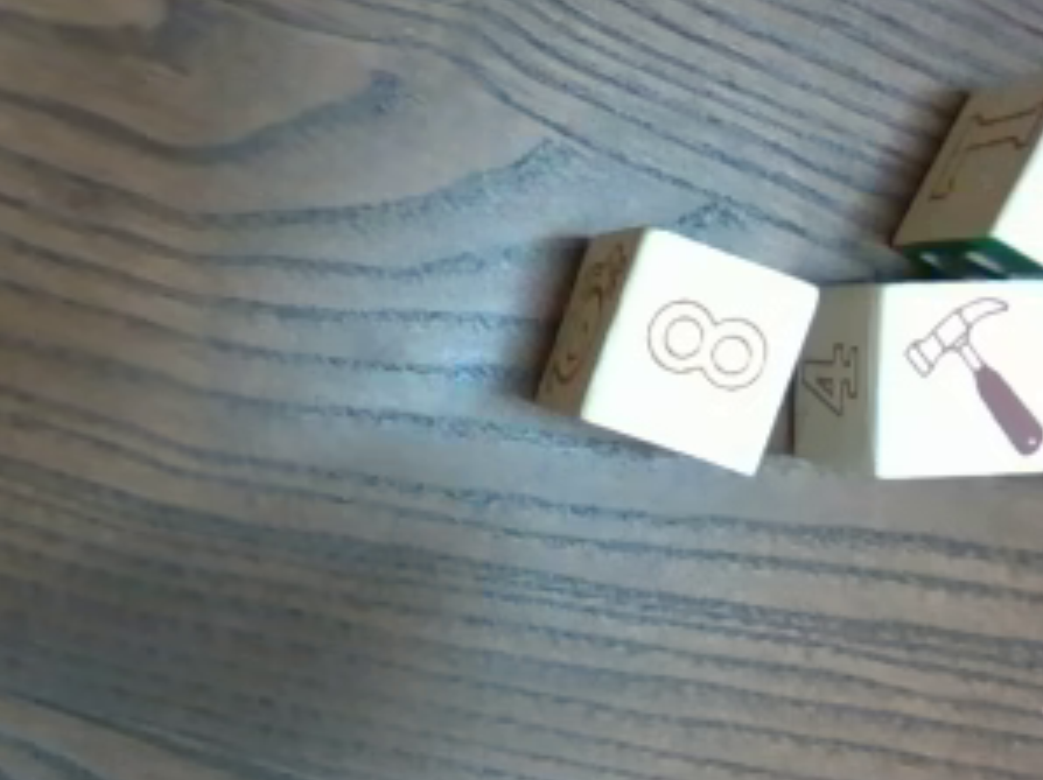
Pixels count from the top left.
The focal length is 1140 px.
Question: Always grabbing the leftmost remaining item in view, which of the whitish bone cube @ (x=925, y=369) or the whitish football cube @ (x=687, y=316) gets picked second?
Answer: the whitish bone cube

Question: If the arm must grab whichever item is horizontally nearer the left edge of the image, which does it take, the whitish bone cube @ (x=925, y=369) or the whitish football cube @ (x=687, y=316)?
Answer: the whitish football cube

